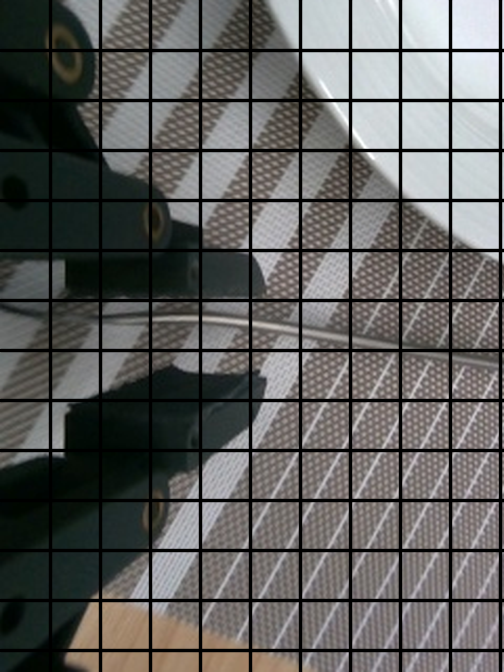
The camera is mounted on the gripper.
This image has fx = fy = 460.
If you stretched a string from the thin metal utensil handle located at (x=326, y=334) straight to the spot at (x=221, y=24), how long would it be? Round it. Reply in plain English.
roughly 0.09 m

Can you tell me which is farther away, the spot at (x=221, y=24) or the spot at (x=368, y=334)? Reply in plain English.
That would be the spot at (x=368, y=334).

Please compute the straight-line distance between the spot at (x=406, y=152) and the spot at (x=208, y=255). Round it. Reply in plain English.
The distance is about 0.05 m.

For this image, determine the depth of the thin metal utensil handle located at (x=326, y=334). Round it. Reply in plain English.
Roughly 0.14 m.

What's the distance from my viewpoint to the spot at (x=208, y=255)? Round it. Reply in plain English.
It's about 0.08 m away.

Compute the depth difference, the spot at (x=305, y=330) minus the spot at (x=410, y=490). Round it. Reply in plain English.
Just about -0.02 m.

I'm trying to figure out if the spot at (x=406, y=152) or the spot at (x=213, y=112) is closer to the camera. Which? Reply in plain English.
The spot at (x=406, y=152).

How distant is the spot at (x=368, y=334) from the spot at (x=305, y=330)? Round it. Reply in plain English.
Just about 0.02 m.

